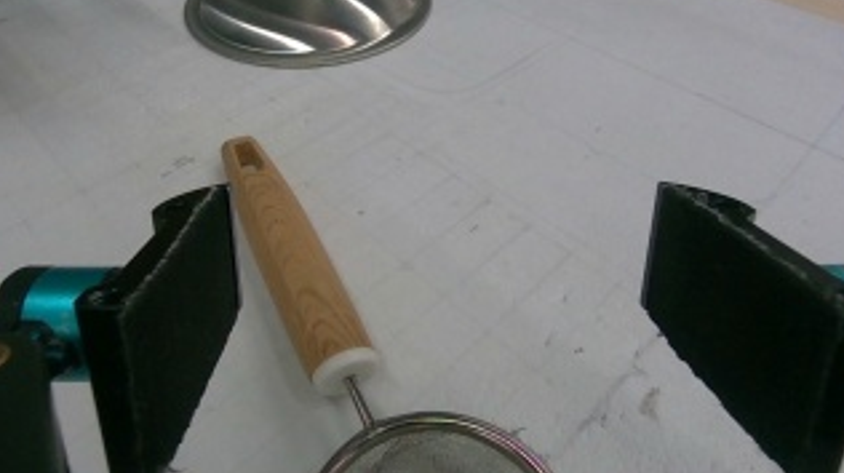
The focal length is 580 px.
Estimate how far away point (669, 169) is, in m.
0.245
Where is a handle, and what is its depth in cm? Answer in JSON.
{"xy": [337, 354], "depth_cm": 16.3}
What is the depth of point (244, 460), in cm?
16.2
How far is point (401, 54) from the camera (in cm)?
31.1
